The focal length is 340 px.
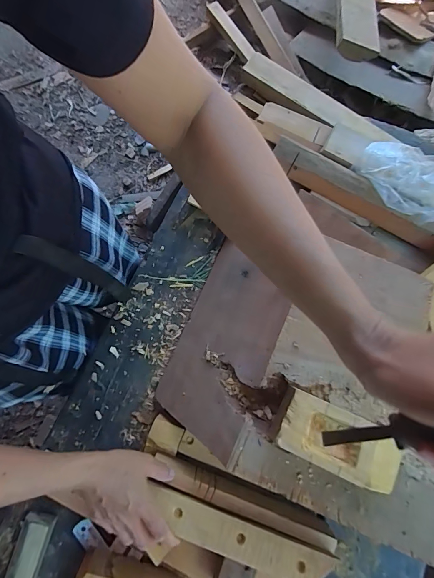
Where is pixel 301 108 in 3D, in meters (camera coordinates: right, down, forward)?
(0.159, -0.338, 0.596)

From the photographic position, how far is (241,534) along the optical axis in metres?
0.466

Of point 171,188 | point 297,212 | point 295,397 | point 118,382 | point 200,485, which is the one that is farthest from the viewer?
point 171,188

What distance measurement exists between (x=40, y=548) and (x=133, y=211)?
997mm

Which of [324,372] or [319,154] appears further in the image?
[319,154]

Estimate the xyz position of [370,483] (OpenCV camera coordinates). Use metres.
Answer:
(0.165, 0.206, 0.361)

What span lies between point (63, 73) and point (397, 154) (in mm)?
1434

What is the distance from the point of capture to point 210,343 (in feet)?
1.734

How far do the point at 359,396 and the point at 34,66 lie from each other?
1746 mm

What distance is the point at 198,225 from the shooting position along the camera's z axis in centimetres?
62.3

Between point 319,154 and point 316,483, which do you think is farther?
point 319,154

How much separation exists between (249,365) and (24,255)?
29.2 centimetres

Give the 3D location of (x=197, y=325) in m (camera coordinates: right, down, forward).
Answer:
(-0.030, 0.059, 0.571)

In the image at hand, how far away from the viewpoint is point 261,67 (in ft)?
2.032

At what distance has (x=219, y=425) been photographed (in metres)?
0.456

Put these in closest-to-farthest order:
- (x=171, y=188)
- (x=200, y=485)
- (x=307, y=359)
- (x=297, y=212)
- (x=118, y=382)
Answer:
1. (x=297, y=212)
2. (x=307, y=359)
3. (x=200, y=485)
4. (x=118, y=382)
5. (x=171, y=188)

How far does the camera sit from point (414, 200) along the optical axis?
518 mm

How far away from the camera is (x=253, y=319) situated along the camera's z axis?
48.1 centimetres

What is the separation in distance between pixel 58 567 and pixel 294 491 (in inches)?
15.91

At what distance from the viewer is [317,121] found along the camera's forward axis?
582mm

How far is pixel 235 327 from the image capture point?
1.651ft
